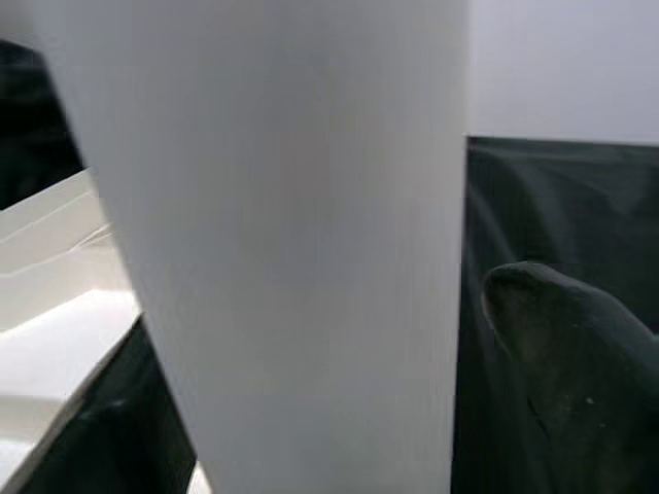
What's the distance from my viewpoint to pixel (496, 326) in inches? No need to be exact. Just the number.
4
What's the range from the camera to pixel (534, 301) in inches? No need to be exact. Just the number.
3
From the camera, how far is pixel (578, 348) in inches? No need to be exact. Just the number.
3
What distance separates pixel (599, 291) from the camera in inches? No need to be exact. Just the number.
3
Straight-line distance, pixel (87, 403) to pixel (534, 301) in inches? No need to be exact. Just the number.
3
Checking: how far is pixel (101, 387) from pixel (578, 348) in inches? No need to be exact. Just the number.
3
